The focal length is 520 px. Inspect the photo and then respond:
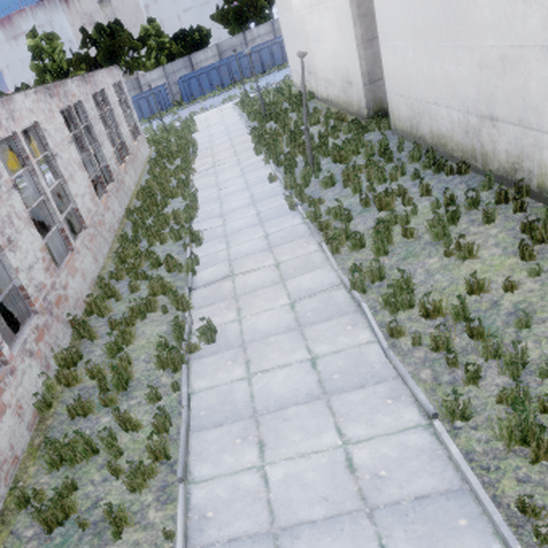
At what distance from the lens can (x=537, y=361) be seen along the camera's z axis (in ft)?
22.3

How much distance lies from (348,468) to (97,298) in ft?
27.2

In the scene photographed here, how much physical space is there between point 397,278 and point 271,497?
5099 mm

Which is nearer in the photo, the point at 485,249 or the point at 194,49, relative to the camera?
the point at 485,249

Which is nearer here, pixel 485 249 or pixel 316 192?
pixel 485 249

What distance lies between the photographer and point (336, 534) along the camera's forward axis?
5.06m

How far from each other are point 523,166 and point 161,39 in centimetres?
5963

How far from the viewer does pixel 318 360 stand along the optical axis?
7950 mm

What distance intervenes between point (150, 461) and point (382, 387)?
3.30m

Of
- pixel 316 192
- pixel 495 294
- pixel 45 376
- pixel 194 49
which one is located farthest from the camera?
pixel 194 49

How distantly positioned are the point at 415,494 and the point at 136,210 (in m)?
15.8

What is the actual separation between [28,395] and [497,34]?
10588mm

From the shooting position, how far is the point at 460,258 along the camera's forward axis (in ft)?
31.3

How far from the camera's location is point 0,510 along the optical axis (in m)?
6.45

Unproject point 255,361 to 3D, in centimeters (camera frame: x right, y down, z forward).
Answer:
(-33, 145, 829)

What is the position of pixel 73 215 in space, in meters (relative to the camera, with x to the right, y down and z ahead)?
(-5.98, -1.71, 14.98)

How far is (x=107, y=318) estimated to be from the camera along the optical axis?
38.2 ft

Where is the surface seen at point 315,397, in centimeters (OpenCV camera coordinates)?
(54, 173, 715)

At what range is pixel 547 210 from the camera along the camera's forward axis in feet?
32.2

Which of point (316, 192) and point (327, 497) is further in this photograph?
point (316, 192)

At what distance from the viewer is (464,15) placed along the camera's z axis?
11.9 metres

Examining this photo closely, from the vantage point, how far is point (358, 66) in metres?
20.2

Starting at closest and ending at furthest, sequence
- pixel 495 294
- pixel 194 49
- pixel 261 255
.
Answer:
pixel 495 294, pixel 261 255, pixel 194 49
